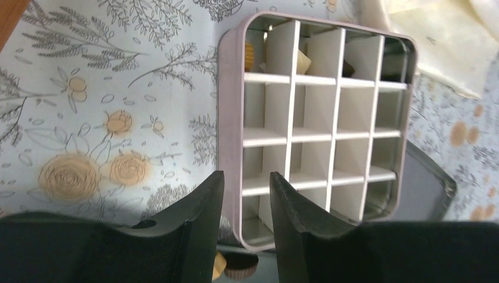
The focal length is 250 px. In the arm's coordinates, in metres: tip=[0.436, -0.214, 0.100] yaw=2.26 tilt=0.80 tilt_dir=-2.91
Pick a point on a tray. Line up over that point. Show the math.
Tray: pixel (312, 126)
Spot straight below the gripper: (207, 148)
Gap right in the picture: about 0.098 m
Gap up in the picture: about 0.019 m
Picture right, in the arm's axes = (cos(yaw), sin(yaw)) = (cos(2.26), sin(2.26)) = (-0.636, 0.772)
Picture up, in the arm's axes = (-sin(yaw), cos(yaw)) = (-0.772, -0.636)
Move = gap right * picture right + gap up * picture up = 0.098 * (-0.636, 0.772) + 0.019 * (-0.772, -0.636) = (-0.077, 0.064) m
New position = tip + move = (0.436, -0.214) + (-0.077, 0.064) = (0.359, -0.150) m
Length of the move = sqrt((-0.077)^2 + 0.064^2) = 0.100 m
Lined up already (within 0.02 m)? 0.100 >= 0.02, so no
